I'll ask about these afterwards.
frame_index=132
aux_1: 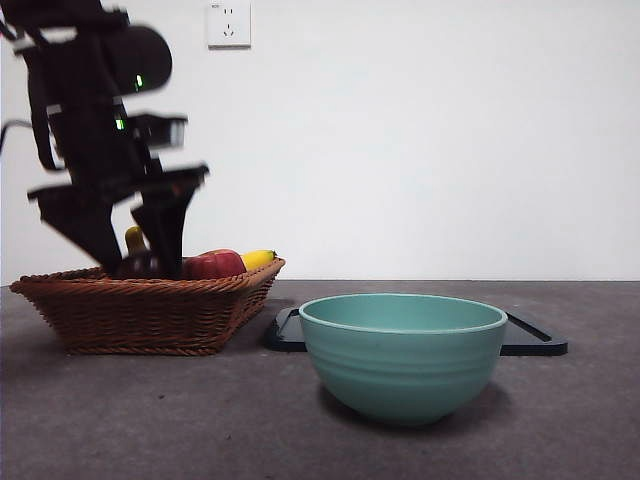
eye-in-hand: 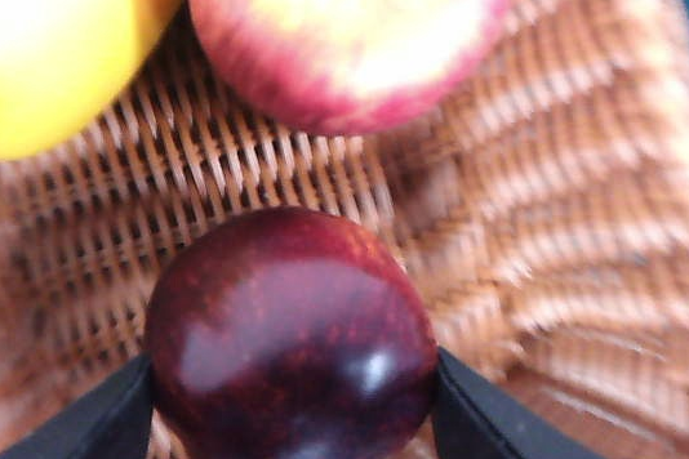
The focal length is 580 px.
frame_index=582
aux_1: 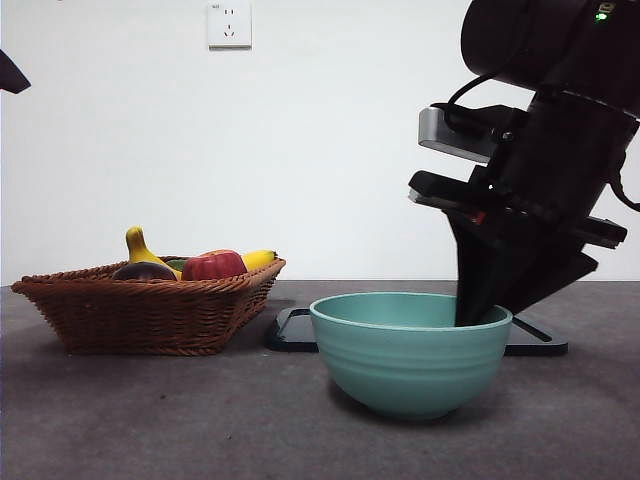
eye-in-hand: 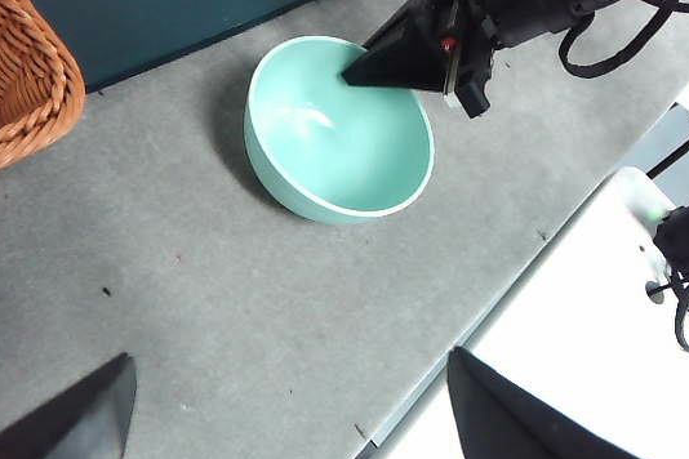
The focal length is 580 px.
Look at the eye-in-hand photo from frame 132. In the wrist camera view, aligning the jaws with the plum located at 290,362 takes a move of 0.1 in to the left and 0.5 in up.
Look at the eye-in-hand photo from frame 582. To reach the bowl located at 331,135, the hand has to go right.
